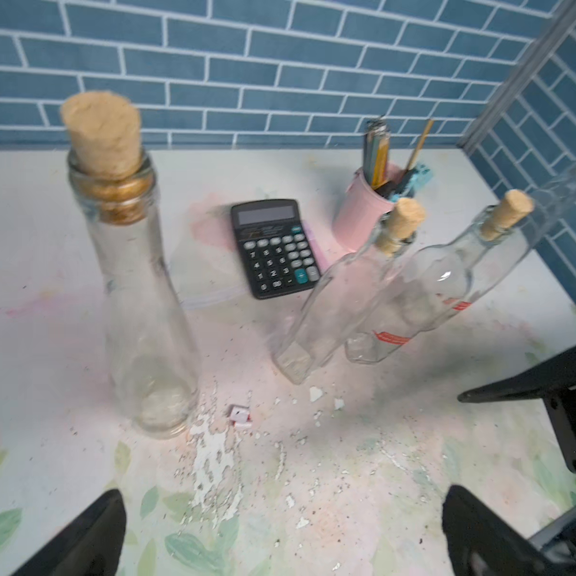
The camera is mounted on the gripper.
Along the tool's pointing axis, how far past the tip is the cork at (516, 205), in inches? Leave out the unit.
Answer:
7.6
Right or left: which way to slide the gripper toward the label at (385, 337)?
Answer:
right
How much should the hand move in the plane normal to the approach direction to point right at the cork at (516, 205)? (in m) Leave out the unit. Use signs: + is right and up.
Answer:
[0.181, 0.042]
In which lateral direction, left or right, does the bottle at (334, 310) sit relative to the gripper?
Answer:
right
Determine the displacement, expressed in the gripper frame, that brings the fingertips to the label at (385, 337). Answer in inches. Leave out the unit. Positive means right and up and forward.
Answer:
[4.9, -4.7, 10.7]
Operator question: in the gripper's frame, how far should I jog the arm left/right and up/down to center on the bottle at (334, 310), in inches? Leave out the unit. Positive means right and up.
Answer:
[1.8, -1.8]
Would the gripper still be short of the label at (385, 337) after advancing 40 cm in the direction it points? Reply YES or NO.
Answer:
NO.
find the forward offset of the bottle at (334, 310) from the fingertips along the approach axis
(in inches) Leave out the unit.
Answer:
7.8
